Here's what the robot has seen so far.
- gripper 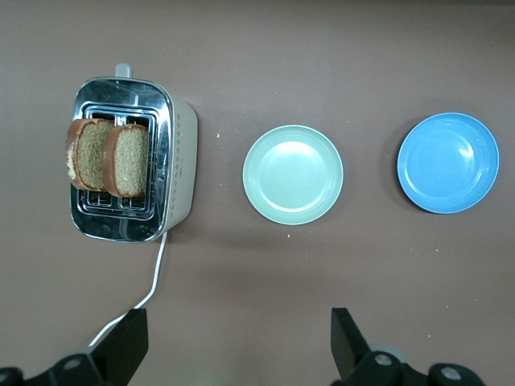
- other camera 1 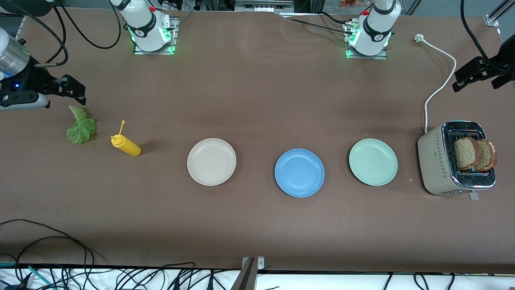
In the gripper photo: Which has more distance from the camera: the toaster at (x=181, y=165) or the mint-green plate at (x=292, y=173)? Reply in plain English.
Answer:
It would be the mint-green plate.
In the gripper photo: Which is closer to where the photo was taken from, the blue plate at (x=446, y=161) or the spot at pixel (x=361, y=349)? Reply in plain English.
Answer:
The spot at pixel (x=361, y=349) is closer.
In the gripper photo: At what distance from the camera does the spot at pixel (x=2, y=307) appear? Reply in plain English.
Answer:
Its depth is about 70.1 centimetres.
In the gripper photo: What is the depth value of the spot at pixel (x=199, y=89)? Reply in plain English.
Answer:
Depth: 63.5 centimetres.
